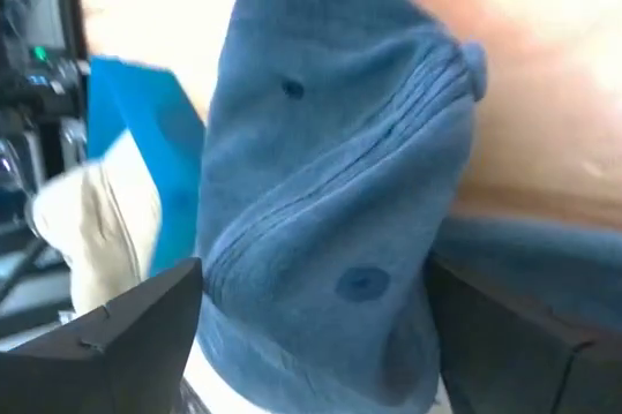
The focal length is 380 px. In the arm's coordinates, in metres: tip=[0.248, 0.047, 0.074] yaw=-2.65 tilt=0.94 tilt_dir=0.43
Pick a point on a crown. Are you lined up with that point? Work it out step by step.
Crown: at (331, 196)
Where the gripper would land if lowered vertically: (317, 274)
Offset right in the picture ≈ 0.003 m
Offset up in the picture ≈ 0.025 m
Picture right, in the arm's axes = (cos(yaw), sin(yaw)) = (cos(-2.65), sin(-2.65)) = (-0.882, -0.472)
Picture up, in the arm's axes = (-sin(yaw), cos(yaw)) = (0.472, -0.882)
Move = offset right × picture right + offset up × picture up = 0.003 × (-0.882, -0.472) + 0.025 × (0.472, -0.882) = (0.009, -0.023) m
New position = tip + move = (0.248, 0.047) + (0.009, -0.023) = (0.257, 0.024) m
Distance to move = √(0.009² + (-0.023)²) = 0.025 m
Lined up (within 0.02 m)? 0.025 ≥ 0.02, so no
